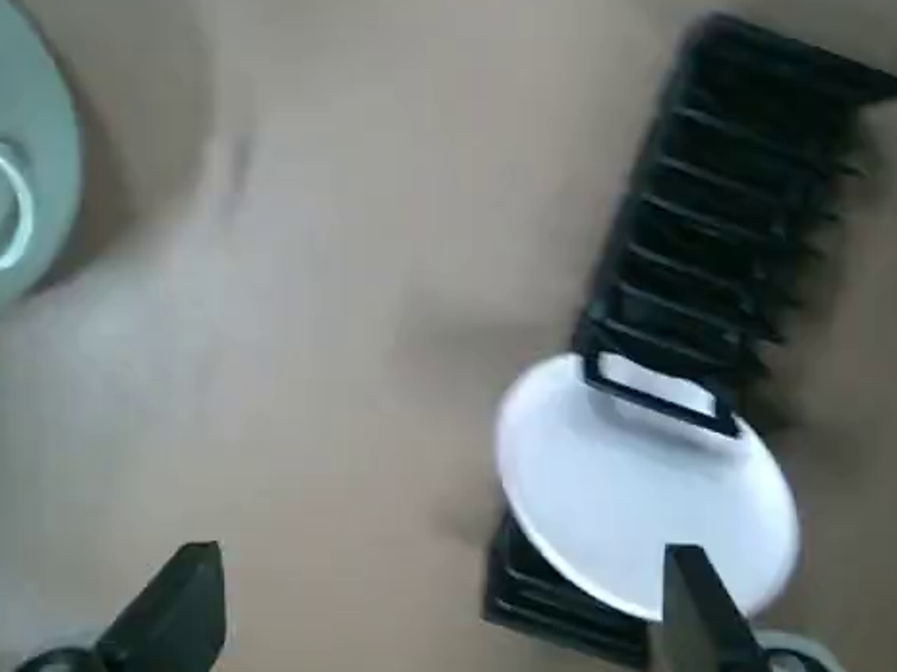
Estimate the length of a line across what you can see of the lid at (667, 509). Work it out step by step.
Actual size ~ 17.6 cm
Edges: (498, 443), (795, 560)
Size in the image = sqrt((795 - 498)**2 + (560 - 443)**2) = 319 px
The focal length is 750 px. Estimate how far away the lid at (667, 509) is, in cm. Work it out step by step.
Depth = focal length * actual size / size in the image = 750 * 17.6 / 319 = 41.4 cm
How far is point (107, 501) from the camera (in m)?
0.56
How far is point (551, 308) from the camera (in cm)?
51.7
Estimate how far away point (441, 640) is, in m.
0.57
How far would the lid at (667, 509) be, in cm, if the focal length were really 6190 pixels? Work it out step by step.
Depth = focal length * actual size / size in the image = 6190 * 17.6 / 319 = 341.5 cm
